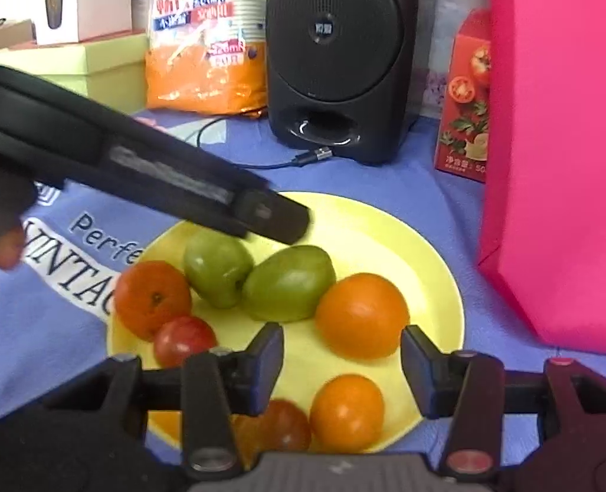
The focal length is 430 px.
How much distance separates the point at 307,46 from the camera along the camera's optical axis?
1.055ft

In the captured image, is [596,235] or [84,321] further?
[84,321]

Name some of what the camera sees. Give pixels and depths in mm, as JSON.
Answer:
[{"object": "red tomato carton", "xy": [468, 95], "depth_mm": 298}, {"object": "black speaker", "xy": [340, 19], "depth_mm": 297}, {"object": "small orange fruit", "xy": [347, 412], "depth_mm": 167}, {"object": "yellow plate", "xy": [393, 237], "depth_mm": 264}]

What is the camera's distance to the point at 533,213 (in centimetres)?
18.6

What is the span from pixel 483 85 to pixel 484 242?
5.04 inches

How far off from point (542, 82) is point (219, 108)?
0.320m

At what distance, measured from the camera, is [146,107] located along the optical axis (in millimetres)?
452

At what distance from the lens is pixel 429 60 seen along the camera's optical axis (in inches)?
16.18

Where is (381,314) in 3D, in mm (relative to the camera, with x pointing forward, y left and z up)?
(194, -35, -31)

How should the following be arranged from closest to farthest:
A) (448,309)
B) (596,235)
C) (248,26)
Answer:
(596,235) < (448,309) < (248,26)

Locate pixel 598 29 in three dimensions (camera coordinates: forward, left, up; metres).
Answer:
(0.177, -0.159, 0.117)

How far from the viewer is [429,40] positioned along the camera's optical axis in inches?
14.61

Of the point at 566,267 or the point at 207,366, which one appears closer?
the point at 207,366

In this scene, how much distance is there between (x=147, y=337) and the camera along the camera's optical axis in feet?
0.697

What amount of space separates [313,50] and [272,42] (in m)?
0.040

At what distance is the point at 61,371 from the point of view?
0.206 metres

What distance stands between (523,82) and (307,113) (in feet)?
0.695

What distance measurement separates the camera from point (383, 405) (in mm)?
174
